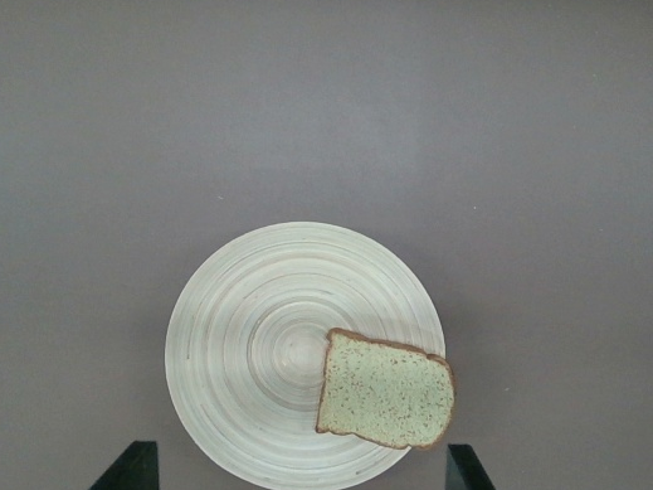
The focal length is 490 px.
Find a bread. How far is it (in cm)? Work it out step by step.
Location: (388, 392)
Edge pixels: (324, 379), (452, 406)
Span in pixels = sqrt((452 - 324)^2 + (406 - 379)^2) = 131 px
Actual span: about 13.8 cm
Depth = focal length * actual span / span in pixels = 490 * 13.8 / 131 = 51.6 cm
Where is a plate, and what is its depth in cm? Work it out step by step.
Location: (253, 314)
Edge pixels: (252, 481), (348, 229)
Span in pixels = sqrt((348 - 252)^2 + (481 - 229)^2) = 270 px
Actual span: about 30.2 cm
Depth = focal length * actual span / span in pixels = 490 * 30.2 / 270 = 54.8 cm
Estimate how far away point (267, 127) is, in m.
0.53
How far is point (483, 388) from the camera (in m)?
0.57
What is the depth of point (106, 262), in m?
0.55
